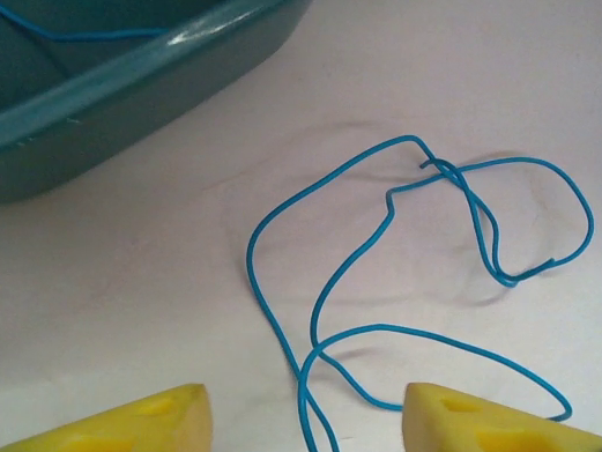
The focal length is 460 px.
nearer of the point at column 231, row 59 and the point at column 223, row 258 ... point at column 231, row 59
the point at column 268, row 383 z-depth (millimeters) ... 135
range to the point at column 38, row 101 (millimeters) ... 68
